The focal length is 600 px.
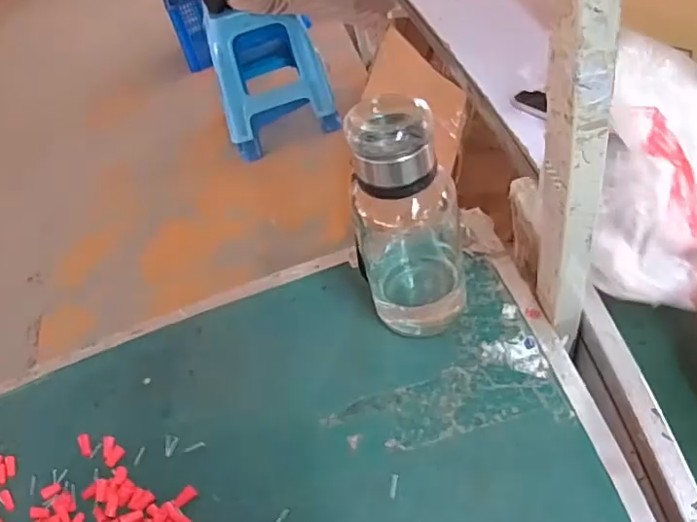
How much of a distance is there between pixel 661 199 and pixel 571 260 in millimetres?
96

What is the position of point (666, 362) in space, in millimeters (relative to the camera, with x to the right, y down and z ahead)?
(284, 83, 476)

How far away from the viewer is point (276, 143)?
206.6cm

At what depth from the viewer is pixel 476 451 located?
18.47 inches

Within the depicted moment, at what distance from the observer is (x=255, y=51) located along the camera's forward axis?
6.535 ft

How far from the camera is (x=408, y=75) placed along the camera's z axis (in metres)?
1.130

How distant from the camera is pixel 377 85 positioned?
49.19 inches

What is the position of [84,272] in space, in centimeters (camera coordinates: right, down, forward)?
(-92.8, 1.1, 196.4)

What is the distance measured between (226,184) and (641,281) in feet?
5.752

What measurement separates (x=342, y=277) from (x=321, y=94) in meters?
1.469

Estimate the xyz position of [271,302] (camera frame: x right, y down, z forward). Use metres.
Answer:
(-0.081, 0.043, 0.628)

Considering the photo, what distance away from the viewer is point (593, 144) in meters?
0.378

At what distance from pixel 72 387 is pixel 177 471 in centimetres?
19.9

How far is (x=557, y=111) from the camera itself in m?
0.381

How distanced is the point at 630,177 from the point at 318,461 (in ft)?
1.191

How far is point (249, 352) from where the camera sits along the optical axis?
1.932 ft

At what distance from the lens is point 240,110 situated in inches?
76.87
